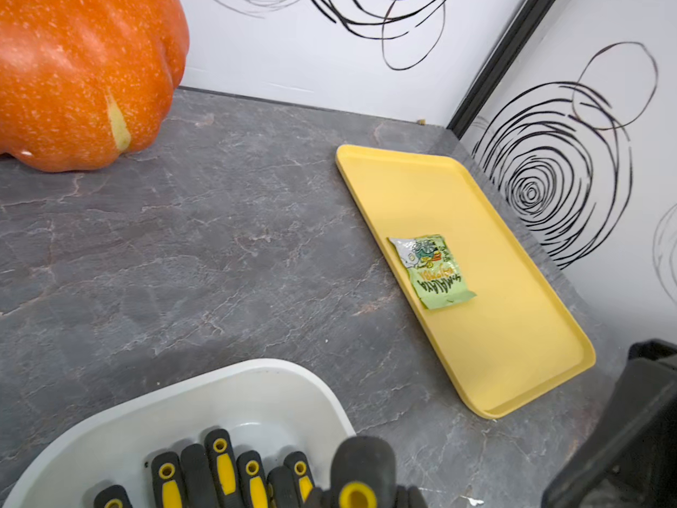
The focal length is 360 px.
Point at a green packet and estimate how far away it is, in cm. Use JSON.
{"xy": [425, 255], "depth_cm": 45.3}
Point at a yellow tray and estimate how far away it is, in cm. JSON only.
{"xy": [511, 343], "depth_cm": 44.4}
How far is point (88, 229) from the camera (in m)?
0.292
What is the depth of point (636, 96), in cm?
56.0
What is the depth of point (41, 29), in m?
0.220
